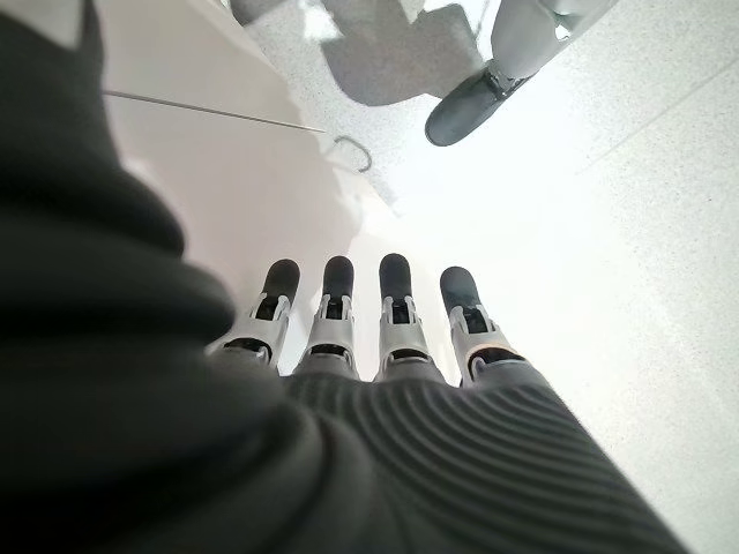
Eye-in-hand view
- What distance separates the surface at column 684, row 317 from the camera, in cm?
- 54.8 cm
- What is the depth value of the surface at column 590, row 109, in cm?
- 49.0 cm
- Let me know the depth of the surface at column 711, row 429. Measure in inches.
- 23.2 in
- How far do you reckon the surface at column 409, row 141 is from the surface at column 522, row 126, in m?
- 0.166 m
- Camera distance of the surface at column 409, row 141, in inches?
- 21.4 in
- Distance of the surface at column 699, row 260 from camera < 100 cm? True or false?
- true
